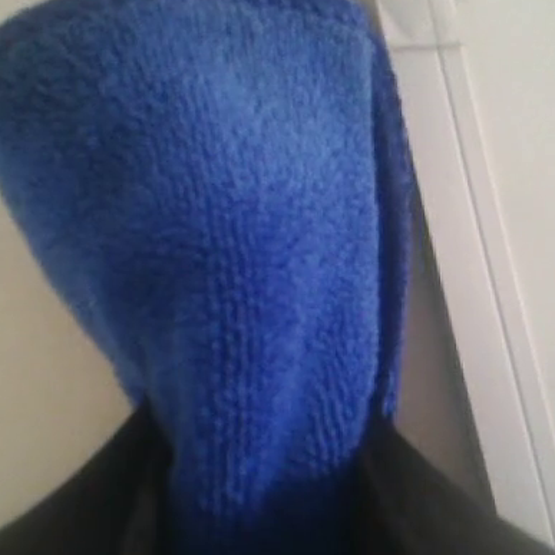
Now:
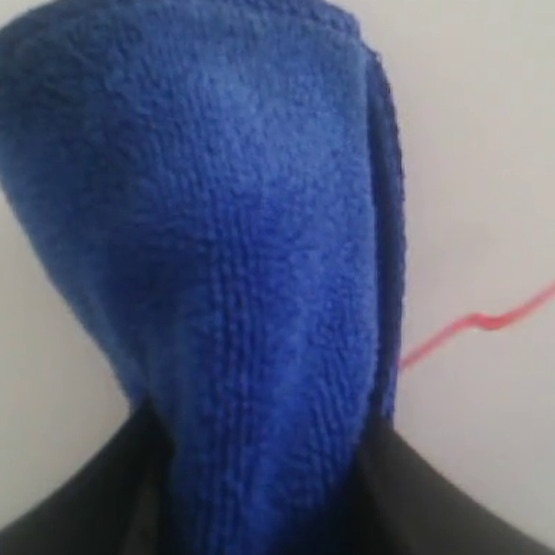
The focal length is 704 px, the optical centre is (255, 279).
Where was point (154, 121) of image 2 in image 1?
moved
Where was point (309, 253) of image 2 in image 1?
moved
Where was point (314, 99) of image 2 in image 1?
moved
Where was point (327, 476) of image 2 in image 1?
moved
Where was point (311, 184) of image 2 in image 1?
moved
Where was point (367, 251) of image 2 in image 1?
moved
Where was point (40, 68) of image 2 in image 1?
moved
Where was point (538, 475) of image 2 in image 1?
out of view
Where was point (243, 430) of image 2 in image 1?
moved
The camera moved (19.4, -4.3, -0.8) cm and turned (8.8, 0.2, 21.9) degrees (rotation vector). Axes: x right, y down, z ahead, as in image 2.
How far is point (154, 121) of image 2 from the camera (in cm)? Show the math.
In image 1: it moved, so can't triangulate
Estimated depth ≈ 8.8 cm
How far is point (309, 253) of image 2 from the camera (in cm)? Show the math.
In image 1: it moved, so can't triangulate
Estimated depth ≈ 9.5 cm
